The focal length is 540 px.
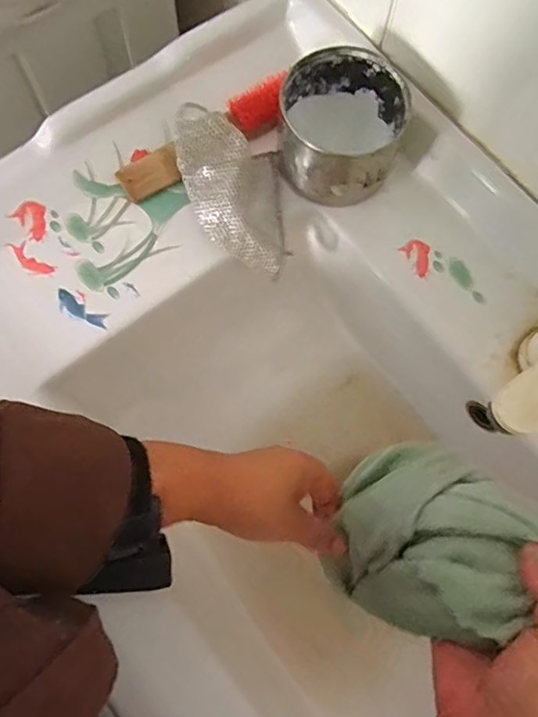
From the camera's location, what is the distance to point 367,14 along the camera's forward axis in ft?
1.50

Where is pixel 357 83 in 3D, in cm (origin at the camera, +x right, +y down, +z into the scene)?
(7.6, -23.6, 46.2)

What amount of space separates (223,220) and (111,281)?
106 mm

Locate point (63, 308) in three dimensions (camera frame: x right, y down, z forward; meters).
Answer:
(-0.169, -0.041, 0.442)

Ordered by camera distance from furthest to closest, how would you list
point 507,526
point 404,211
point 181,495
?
1. point 404,211
2. point 181,495
3. point 507,526

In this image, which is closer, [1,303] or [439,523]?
[439,523]

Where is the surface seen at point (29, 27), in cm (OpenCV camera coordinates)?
(-21.5, -29.7, 48.2)

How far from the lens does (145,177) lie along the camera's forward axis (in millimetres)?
469

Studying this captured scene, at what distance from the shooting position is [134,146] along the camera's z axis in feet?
1.57

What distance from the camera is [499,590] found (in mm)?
282

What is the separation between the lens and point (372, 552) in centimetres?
35.3

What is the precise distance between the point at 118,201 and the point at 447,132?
0.931 feet

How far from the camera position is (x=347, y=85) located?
465mm

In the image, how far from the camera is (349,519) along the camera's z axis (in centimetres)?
37.0

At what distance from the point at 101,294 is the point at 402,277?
0.28 metres

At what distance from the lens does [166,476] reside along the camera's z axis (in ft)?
1.05

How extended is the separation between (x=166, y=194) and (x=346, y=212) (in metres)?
0.17

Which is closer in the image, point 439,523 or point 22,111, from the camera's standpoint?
point 439,523

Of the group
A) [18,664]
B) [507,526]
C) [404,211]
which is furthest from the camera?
[404,211]

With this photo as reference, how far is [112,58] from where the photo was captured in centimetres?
56.1

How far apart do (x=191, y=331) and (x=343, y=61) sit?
10.26 inches

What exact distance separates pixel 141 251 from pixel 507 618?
0.37m

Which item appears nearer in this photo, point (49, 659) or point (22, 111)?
point (49, 659)
